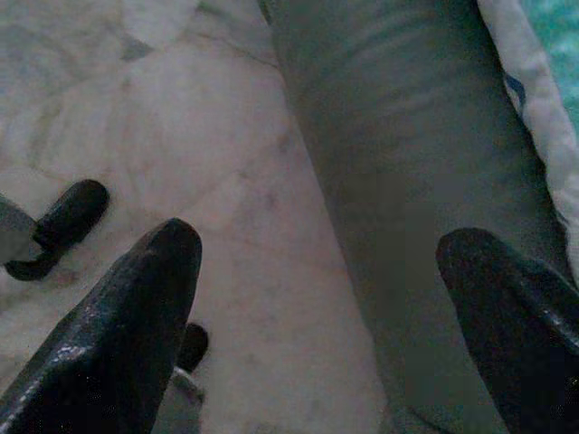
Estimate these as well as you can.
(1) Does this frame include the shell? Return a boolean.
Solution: False
